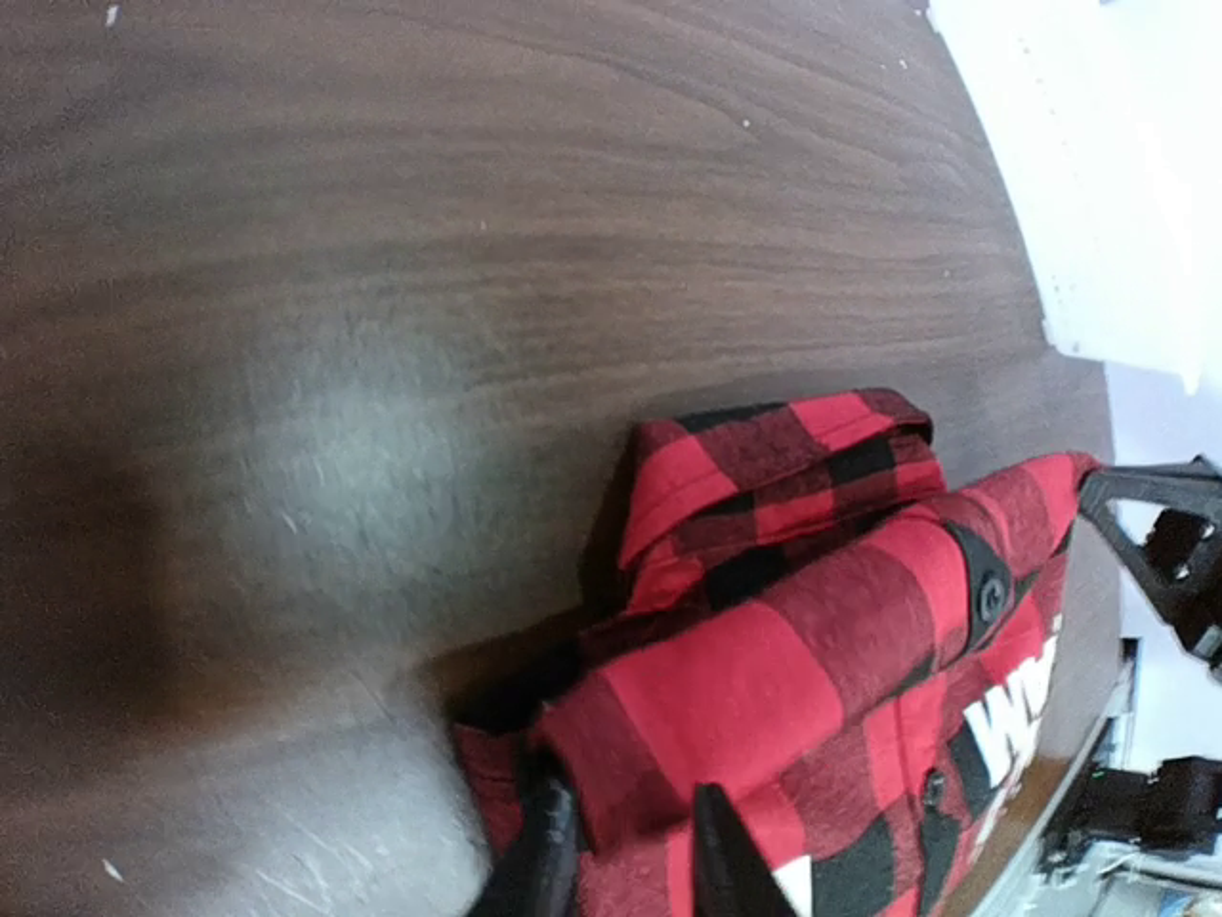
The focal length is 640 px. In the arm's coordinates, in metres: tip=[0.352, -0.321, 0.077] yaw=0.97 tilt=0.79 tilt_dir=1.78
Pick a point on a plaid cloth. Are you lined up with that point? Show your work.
Plaid cloth: pixel (804, 648)
Going straight down, the gripper lands at: (619, 803)
Offset right in the image ≈ 0.045 m
Offset up in the image ≈ 0.022 m
Image right, in the arm's axes = (cos(yaw), sin(yaw)) = (cos(0.97), sin(0.97)) = (0.565, 0.825)
Image up, in the arm's axes = (-sin(yaw), cos(yaw)) = (-0.825, 0.565)
Move = offset right · image right + offset up · image up = 0.045 · (0.565, 0.825) + 0.022 · (-0.825, 0.565) = (0.007, 0.050) m
Target = tip + move = (0.352, -0.321) + (0.007, 0.050) = (0.359, -0.271) m
Distance to move = √(0.007² + 0.050²) = 0.050 m
Lined up (within 0.02 m)? 0.050 ≥ 0.02, so no
